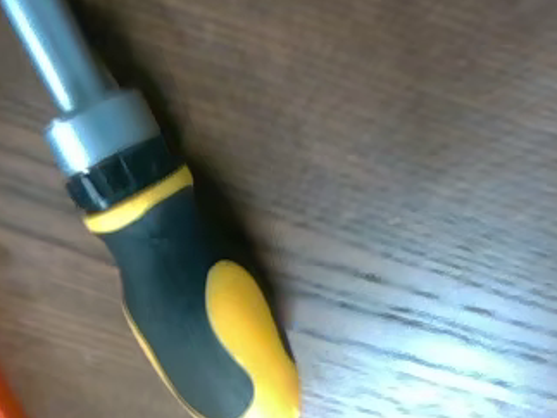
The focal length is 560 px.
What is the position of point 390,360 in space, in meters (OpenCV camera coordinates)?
(0.030, 0.040, 0.148)

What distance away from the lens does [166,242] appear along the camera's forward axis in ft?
0.37

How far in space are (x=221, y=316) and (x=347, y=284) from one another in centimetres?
3.9

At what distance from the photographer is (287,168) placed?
131 millimetres

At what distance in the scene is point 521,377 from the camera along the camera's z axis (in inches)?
5.78

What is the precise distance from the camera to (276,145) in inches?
5.07

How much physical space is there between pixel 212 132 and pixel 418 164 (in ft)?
0.15

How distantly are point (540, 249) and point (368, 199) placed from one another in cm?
4.3

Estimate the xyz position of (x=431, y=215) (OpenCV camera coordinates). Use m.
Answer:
(0.036, 0.002, 0.132)

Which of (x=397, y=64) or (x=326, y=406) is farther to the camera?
(x=326, y=406)

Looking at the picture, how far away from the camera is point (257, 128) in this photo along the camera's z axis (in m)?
0.13

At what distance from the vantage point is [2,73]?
127 millimetres

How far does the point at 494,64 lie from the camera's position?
4.68 inches

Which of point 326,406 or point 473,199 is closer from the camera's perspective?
point 473,199

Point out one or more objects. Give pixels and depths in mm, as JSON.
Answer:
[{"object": "screwdriver", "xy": [176, 304], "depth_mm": 114}]

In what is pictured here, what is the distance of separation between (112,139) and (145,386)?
0.08 metres

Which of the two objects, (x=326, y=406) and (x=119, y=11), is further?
(x=326, y=406)

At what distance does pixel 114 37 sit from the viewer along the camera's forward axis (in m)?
0.12
